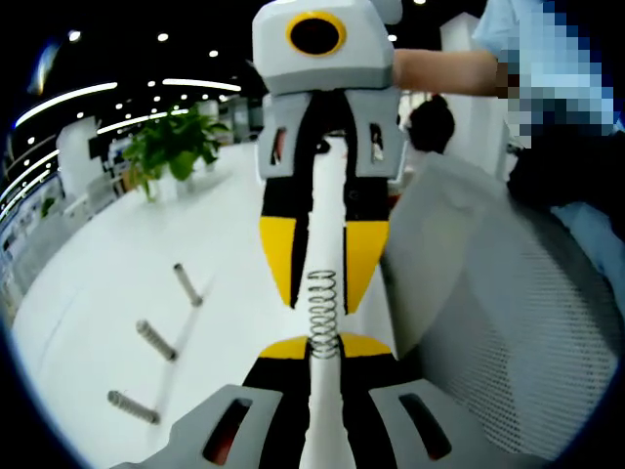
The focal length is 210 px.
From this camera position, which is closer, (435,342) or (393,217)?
(435,342)

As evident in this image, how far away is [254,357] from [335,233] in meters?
0.228

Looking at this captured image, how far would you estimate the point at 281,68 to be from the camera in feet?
0.272

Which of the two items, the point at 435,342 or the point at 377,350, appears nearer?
the point at 377,350

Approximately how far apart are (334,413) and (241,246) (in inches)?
10.47

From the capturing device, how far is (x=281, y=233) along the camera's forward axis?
0.104 metres

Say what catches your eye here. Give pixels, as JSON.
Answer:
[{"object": "loose spring", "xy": [322, 311]}]

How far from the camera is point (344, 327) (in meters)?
0.190

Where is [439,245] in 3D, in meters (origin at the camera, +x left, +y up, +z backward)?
(-0.131, -0.007, -0.198)

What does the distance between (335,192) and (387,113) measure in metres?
0.391

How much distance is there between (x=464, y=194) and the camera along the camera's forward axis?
182mm

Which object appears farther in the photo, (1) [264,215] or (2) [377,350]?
(1) [264,215]

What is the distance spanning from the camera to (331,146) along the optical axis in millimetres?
1123

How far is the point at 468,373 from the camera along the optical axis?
0.355 ft

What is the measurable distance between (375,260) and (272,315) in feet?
0.493

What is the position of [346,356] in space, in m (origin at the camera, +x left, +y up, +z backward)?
(-0.012, -0.052, -0.082)

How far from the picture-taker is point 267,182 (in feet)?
0.361

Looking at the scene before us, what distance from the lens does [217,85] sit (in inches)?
149.03
